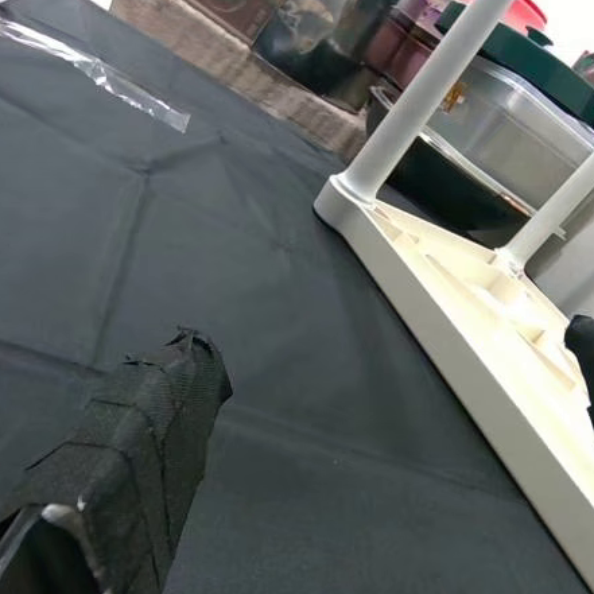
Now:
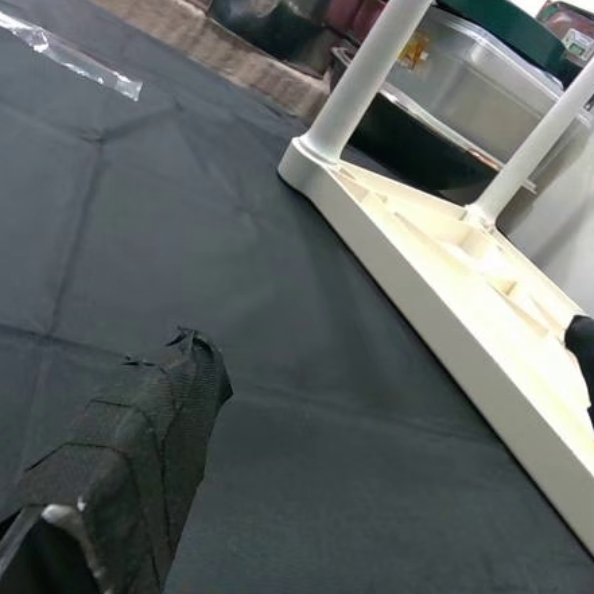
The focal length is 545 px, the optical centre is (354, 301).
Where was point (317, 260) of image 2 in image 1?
[348, 299]
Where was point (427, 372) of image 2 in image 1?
[452, 420]
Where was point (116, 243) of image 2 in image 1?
[158, 275]
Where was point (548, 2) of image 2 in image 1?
[586, 53]
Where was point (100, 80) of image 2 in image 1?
[150, 111]
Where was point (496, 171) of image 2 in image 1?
[527, 217]
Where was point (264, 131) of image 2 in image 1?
[302, 166]
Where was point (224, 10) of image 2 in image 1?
[268, 45]
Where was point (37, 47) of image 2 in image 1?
[96, 80]
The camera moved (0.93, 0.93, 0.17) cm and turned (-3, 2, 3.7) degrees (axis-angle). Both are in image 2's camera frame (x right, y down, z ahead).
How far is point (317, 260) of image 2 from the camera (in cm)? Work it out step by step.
In image 1: (348, 299)
Lens distortion: small
Corrected for the turn = (348, 299) rotated by (3, -2, -3.7) degrees = (328, 271)
Shift in x = 328 - 317 = 11 px
Pixels from centre = 328 - 354 = -26 px
Depth = (focal length * move right - pixels from centre * move ahead) / shift = (545 * 0.93 - (-26) * 0.17) / 11 = (506.85 - (-4.42)) / 11 = 511.27 / 11 = 46.5 cm
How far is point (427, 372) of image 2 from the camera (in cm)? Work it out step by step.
In image 1: (452, 420)
Lens distortion: small
Corrected for the turn = (452, 420) rotated by (3, -2, -3.7) degrees = (438, 384)
Shift in y = 384 - 372 = 12 px
Pixels from centre = 384 - 301 = 83 px
Depth = (focal length * move down - pixels from centre * move ahead) / shift = (545 * 0.93 - 83 * 0.17) / 12 = (506.85 - 14.11) / 12 = 492.74 / 12 = 41.1 cm
